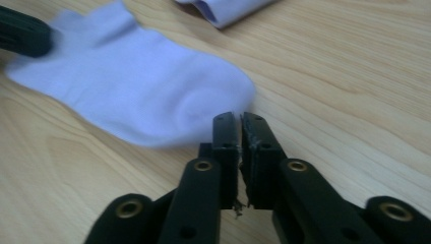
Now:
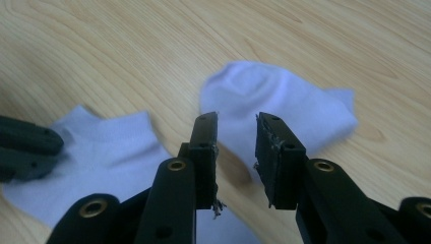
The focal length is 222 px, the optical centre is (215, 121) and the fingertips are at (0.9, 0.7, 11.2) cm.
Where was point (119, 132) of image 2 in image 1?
[100, 19]
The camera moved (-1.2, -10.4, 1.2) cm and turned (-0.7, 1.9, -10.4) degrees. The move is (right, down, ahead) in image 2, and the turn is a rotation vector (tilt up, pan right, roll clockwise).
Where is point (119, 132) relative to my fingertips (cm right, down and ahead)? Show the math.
In image 1: (100, 19)
Lens distortion: small
Without the rotation = (100, 19) rotated by (0.7, -1.9, 10.4) degrees = (111, -6)
Shift in y = -6 − 132 = -138 px
Pixels from centre = -6 − 121 = -127 px
Depth = (focal length × move down − pixels from centre × move ahead) / shift = (222 × (-10.4) − (-127) × 1.2) / (-138) = (-2308.8 − (-152.4)) / (-138) = -2156.4 / (-138) = 15.6 cm
Right of the camera = (x − centre x) × depth / focal length = (119 − 215) × 15.6 / 222 = -6.7 cm
Down from the camera = (y − centre y) × depth / focal length = (132 − 121) × 15.6 / 222 = 0.8 cm
From the fingertips = (right, down, depth) − fingertips = (-6.7, 0.8, 15.6) − (0.9, 0.7, 11.2) = (-7.6, 0.1, 4.4) cm
Between the fingers? no
